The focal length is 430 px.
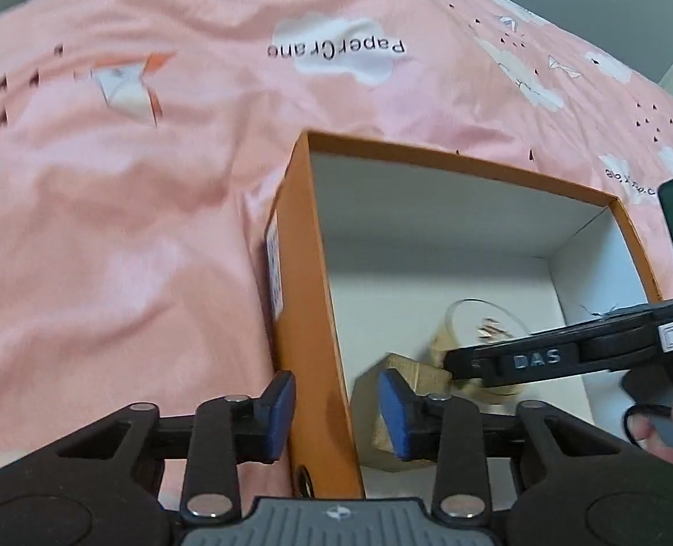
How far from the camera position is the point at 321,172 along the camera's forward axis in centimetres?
25.3

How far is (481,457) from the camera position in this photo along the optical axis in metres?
0.07

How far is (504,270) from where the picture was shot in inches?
15.25

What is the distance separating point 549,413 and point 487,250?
0.31 meters

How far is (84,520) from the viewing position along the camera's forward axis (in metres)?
0.05

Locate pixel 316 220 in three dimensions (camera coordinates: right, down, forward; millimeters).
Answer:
(-9, -23, 191)

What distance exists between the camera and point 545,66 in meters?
0.76

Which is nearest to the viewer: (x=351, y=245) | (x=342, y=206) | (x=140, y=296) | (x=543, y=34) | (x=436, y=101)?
(x=140, y=296)

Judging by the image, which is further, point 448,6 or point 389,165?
point 448,6

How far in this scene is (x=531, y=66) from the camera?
70.8 cm

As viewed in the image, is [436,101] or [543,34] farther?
[543,34]

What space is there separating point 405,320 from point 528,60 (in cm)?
67.9

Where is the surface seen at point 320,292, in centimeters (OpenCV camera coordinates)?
(-0.7, 0.8, 17.9)

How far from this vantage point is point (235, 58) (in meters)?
0.45

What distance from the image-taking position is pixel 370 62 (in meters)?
0.49

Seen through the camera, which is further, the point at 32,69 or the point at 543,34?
the point at 543,34

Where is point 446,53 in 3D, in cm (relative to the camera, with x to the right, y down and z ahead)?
(14.1, -28.3, 49.3)

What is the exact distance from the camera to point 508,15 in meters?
0.89

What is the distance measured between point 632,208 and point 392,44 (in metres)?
0.45

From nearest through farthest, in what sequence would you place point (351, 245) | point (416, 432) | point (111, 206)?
point (416, 432), point (111, 206), point (351, 245)

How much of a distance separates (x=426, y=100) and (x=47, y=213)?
16.39 inches

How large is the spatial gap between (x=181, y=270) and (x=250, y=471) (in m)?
0.12

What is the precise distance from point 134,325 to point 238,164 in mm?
183
